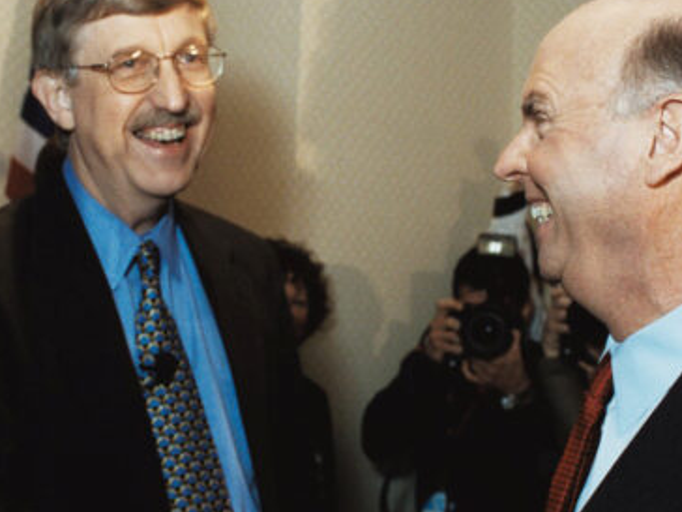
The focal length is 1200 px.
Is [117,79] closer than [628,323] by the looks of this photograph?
No

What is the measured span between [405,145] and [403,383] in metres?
0.74

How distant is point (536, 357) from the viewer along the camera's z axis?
8.88ft

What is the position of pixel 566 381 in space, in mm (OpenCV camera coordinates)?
(489, 272, 2580)

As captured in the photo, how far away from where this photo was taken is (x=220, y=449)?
1.65m

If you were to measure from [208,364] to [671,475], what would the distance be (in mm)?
816

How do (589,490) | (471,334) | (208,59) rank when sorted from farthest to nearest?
(471,334) → (208,59) → (589,490)

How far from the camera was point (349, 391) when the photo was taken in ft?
10.4

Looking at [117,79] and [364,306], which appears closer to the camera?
[117,79]

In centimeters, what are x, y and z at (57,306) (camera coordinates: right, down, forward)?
(-36, 7, 155)

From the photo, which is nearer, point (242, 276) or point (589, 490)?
point (589, 490)

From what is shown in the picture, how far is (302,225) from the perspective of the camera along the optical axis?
306cm

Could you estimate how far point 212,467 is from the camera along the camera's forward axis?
159 cm

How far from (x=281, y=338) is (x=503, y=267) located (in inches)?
42.0

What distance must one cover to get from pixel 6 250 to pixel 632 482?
897 mm

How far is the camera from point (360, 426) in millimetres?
3162

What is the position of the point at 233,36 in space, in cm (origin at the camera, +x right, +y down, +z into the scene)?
(-28, -57, 314)

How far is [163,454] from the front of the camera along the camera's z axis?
1554mm

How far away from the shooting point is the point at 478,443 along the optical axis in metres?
2.65

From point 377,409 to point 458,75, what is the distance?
3.52 feet

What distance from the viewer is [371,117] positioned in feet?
10.4

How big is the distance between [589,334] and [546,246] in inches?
55.5

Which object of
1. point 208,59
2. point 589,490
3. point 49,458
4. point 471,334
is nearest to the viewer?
point 589,490
